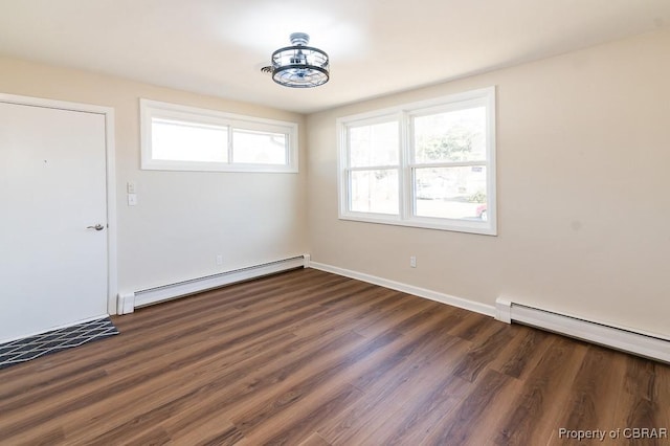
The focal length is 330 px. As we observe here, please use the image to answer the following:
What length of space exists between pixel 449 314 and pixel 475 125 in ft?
6.55

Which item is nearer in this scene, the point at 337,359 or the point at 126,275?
the point at 337,359

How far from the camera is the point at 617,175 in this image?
102 inches

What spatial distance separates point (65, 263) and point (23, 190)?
2.43 feet

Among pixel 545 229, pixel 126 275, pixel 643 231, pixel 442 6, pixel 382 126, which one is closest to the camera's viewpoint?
pixel 442 6

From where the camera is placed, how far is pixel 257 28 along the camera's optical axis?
2334 mm

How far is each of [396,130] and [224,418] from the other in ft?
11.6

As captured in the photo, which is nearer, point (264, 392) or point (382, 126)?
point (264, 392)

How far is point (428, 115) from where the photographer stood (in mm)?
3836

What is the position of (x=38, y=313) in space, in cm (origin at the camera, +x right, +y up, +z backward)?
(-273, -83, -302)

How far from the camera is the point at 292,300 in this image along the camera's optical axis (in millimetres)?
3822

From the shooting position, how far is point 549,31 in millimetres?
2404

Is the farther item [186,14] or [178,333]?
[178,333]

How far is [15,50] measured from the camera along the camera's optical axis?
2.69m

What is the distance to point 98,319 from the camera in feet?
10.8

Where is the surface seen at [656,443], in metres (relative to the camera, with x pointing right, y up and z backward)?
(1.65, -1.13, -1.68)

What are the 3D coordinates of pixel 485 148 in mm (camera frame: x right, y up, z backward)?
(1544, 769, -3377)

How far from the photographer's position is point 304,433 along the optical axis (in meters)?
1.78

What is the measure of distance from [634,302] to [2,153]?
5320 mm

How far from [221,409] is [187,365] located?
643mm

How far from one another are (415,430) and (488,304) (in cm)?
196

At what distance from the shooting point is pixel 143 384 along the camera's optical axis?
223cm

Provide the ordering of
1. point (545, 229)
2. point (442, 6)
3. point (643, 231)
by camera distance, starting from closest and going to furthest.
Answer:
point (442, 6) < point (643, 231) < point (545, 229)
